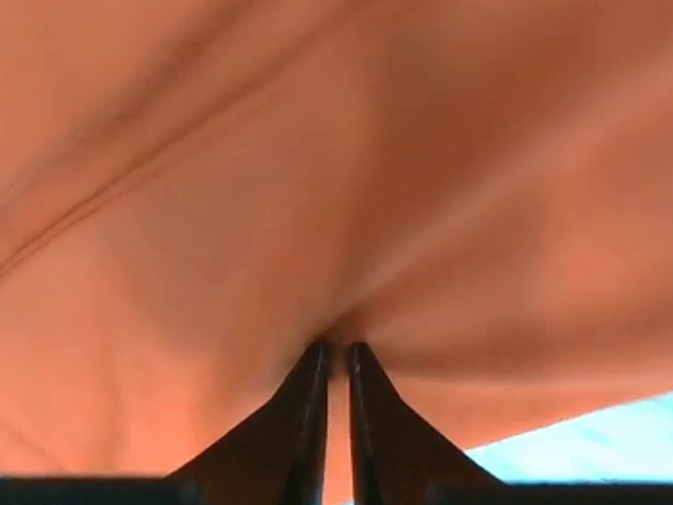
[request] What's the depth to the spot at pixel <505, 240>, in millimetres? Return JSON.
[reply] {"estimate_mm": 133}
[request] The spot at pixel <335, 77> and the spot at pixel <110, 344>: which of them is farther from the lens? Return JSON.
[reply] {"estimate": "spot at pixel <110, 344>"}
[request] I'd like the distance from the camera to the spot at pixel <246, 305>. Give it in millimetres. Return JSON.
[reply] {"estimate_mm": 146}
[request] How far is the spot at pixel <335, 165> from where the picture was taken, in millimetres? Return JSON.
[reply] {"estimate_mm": 129}
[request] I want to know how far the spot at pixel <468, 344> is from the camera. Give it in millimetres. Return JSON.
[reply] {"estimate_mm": 144}
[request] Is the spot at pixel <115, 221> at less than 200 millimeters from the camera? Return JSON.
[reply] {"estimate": true}
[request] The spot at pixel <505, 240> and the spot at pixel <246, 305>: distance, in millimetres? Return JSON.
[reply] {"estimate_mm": 54}
